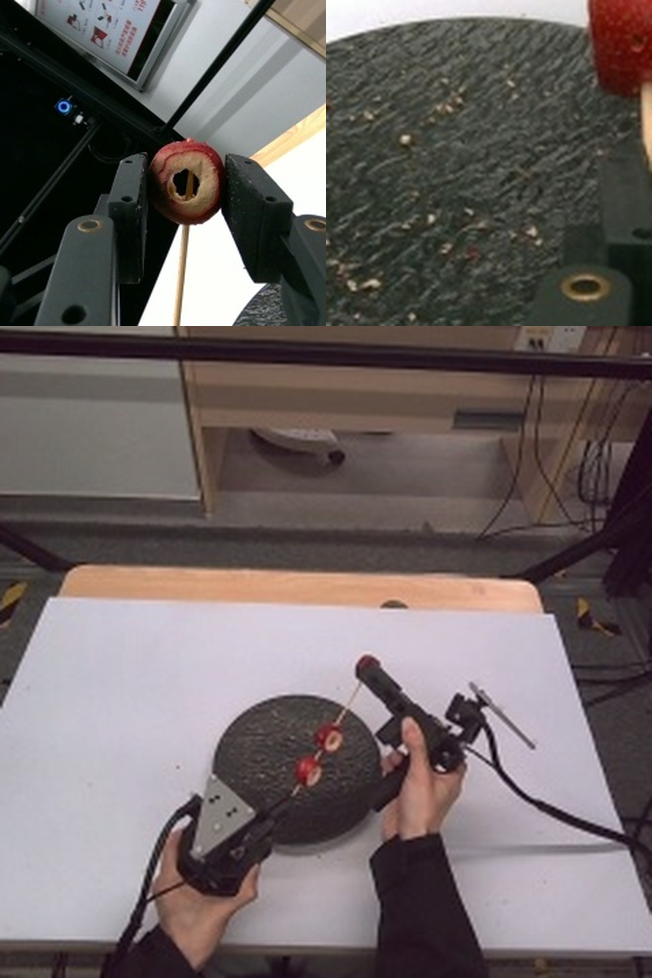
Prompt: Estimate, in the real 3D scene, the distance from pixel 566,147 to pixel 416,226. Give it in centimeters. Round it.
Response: about 6 cm

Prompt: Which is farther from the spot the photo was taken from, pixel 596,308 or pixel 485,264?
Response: pixel 485,264

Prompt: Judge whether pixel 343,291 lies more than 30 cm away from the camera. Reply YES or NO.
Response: NO

